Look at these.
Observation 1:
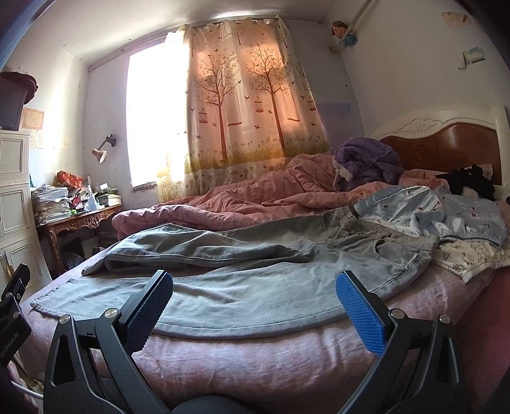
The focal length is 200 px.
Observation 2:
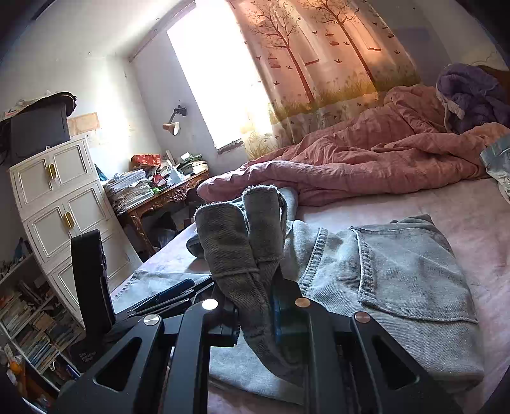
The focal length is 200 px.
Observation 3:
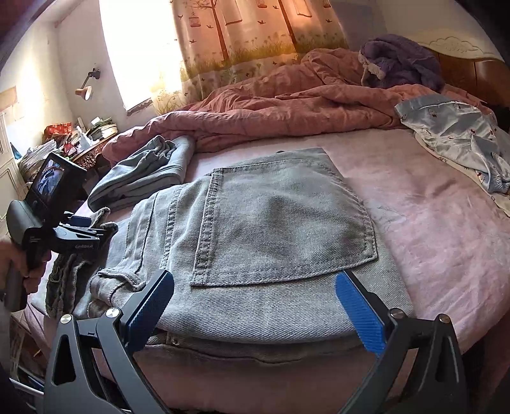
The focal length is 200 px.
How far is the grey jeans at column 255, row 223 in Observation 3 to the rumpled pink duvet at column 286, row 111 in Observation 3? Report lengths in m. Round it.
Around 0.42 m

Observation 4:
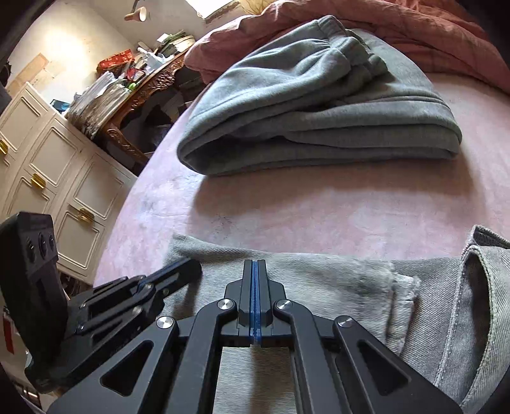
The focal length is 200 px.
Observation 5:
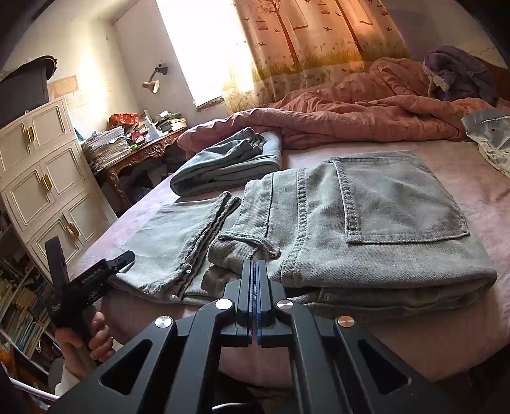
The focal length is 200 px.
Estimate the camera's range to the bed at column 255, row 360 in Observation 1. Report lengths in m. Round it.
Around 0.19 m

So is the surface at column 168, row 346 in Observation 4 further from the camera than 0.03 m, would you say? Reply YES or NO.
YES

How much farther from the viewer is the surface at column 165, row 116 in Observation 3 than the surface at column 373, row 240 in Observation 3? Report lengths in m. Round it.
Around 0.42 m

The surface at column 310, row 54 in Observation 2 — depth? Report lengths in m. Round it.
Around 0.98 m

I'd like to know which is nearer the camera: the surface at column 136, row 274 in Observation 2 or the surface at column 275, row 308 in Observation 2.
The surface at column 275, row 308 in Observation 2

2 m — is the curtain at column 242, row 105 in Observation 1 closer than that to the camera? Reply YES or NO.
YES

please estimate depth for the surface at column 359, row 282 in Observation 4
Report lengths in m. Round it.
Around 0.10 m

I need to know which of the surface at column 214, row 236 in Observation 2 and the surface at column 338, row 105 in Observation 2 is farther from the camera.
The surface at column 338, row 105 in Observation 2

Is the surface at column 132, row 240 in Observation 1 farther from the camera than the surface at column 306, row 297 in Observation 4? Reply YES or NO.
YES

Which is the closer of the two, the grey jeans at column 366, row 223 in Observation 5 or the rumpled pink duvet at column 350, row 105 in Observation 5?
The grey jeans

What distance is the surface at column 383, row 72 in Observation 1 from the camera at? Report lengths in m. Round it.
Around 1.00 m

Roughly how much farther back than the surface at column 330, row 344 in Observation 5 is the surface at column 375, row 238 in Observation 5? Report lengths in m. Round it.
Around 0.07 m

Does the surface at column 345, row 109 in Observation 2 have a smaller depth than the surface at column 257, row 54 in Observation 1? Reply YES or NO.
YES

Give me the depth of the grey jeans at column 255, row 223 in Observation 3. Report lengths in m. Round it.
Around 0.16 m

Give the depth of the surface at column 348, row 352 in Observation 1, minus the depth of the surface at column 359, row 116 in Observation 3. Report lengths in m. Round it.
-0.25 m

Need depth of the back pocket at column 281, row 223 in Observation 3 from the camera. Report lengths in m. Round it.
Around 0.16 m

